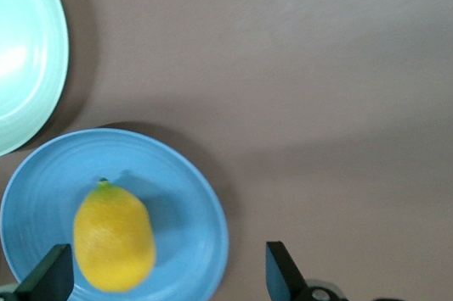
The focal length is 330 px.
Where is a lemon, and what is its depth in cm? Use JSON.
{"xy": [113, 238], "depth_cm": 23.5}
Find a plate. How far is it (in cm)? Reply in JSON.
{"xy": [181, 203], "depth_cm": 27.6}
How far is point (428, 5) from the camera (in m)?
0.246
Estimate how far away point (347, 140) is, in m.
0.271
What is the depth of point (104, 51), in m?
0.271
